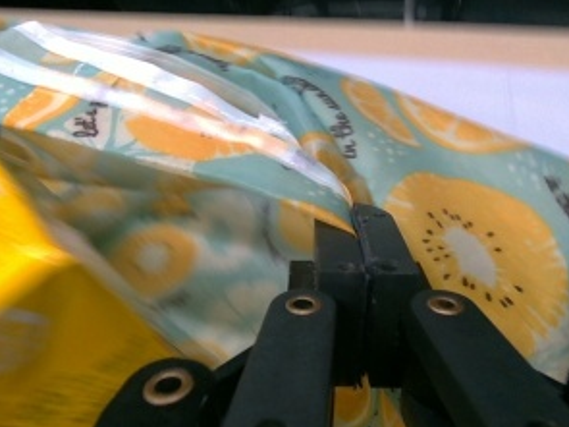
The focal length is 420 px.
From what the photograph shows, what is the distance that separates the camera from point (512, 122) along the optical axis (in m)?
0.24

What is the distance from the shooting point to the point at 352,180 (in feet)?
0.43

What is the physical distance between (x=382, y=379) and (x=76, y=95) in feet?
0.40

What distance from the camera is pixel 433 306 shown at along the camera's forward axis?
68 millimetres

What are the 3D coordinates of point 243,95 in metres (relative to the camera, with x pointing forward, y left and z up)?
(0.145, 0.014, 0.040)

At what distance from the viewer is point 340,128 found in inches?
5.93

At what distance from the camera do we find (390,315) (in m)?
0.07

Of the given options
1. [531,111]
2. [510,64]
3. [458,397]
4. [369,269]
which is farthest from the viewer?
[510,64]

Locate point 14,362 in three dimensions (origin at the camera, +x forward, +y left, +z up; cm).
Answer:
(8.5, 5.2, -2.9)

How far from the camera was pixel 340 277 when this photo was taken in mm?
77

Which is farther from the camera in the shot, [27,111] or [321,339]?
[27,111]

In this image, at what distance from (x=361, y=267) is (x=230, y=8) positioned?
1.83 metres

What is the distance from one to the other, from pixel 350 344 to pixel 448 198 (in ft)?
0.26

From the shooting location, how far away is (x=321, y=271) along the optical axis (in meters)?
0.08

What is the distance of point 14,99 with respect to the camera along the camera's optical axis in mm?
132

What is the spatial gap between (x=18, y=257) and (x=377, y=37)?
35.0cm

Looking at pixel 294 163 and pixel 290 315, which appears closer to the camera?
pixel 290 315

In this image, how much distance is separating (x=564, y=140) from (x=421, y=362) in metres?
0.22

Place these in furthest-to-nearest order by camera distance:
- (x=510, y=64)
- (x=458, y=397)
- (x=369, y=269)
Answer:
(x=510, y=64)
(x=369, y=269)
(x=458, y=397)

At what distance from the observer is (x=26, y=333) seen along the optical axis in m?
0.09

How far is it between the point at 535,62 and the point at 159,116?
296 mm

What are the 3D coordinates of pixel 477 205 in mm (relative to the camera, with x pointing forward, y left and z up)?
(134, -64, 3)

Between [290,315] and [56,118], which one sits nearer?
[290,315]
